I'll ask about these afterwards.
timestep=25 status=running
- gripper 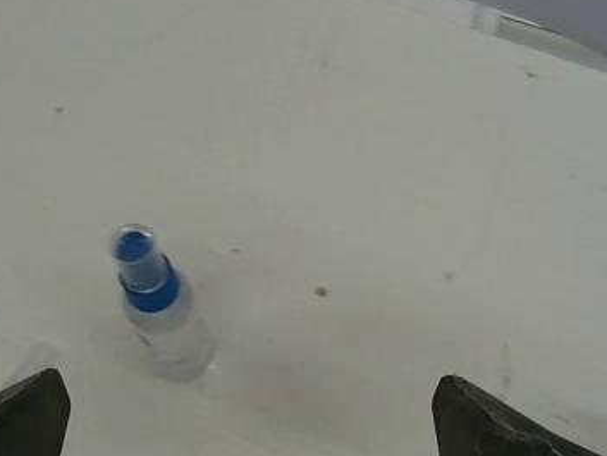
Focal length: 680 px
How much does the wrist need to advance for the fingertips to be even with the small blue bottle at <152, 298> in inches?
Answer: 3.8 in
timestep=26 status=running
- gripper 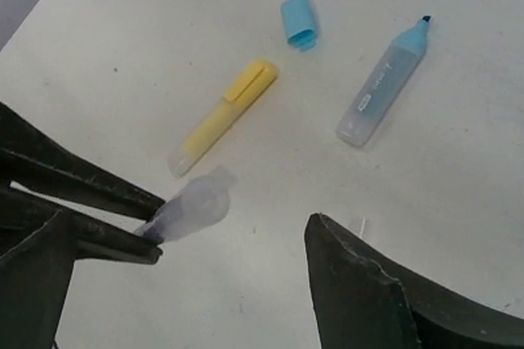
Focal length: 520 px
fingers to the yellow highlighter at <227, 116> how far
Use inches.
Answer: 11.2 in
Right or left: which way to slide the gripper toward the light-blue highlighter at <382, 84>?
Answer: right
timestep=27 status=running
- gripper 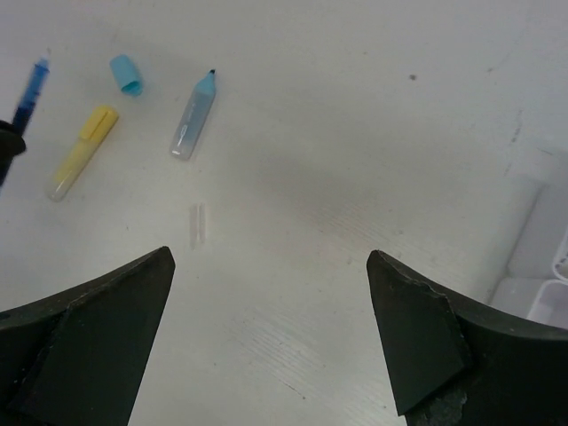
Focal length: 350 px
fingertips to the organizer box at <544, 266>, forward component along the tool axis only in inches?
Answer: 1.9 in
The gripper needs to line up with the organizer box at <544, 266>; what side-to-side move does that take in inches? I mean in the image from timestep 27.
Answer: 7.6 in right
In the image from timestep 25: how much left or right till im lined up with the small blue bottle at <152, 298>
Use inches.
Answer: 1.8 in left
